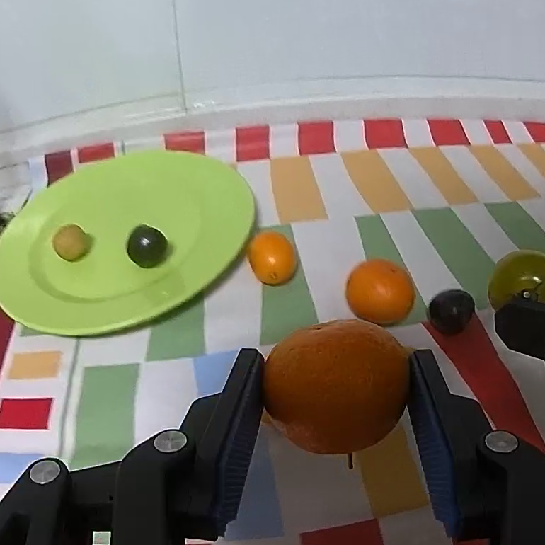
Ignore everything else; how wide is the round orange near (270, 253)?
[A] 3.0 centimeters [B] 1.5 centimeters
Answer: [A]
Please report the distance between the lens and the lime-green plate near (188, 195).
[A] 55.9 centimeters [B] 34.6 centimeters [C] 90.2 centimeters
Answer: [B]
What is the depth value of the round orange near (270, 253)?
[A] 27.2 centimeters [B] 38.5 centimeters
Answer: [A]
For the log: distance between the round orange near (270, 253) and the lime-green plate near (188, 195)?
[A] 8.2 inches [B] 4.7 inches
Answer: [B]
